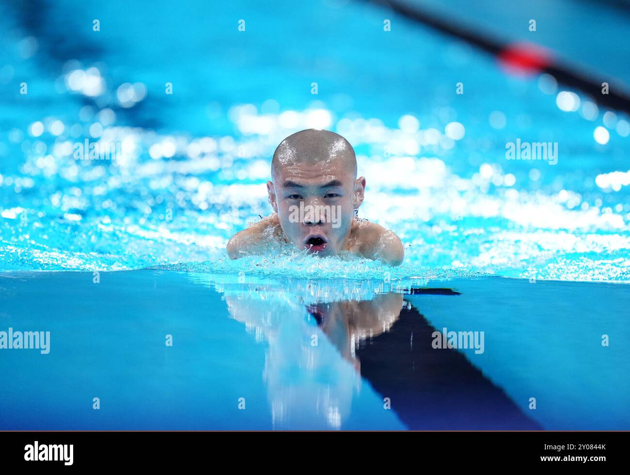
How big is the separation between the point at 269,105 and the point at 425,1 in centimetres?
293

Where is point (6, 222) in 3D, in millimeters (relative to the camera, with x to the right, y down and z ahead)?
(-2773, -133, 5406)

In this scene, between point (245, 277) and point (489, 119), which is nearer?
point (245, 277)

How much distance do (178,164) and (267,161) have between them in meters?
1.20

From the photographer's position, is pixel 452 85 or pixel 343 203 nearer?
pixel 343 203

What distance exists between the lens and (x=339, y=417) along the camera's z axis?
1.45m

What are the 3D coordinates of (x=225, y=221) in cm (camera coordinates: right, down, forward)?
(-91, -16, 606)

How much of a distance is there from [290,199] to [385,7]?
7.38m

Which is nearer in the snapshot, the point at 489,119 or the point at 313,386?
the point at 313,386

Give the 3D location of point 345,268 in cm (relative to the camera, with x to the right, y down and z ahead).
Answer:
(17, 17, 326)

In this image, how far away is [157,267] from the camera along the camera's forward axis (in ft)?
11.7

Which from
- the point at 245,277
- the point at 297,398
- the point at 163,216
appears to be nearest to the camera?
the point at 297,398

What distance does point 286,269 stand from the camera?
328 cm

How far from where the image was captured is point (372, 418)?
4.73ft

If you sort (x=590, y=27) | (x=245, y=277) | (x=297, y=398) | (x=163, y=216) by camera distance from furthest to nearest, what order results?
1. (x=590, y=27)
2. (x=163, y=216)
3. (x=245, y=277)
4. (x=297, y=398)

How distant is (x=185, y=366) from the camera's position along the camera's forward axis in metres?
1.71

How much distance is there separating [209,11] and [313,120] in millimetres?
2825

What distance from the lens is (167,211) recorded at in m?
6.46

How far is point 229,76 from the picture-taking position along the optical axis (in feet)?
31.6

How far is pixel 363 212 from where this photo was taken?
685 centimetres

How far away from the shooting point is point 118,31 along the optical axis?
9.45 m

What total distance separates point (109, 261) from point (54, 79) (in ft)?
18.4

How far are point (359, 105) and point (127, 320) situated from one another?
768 centimetres
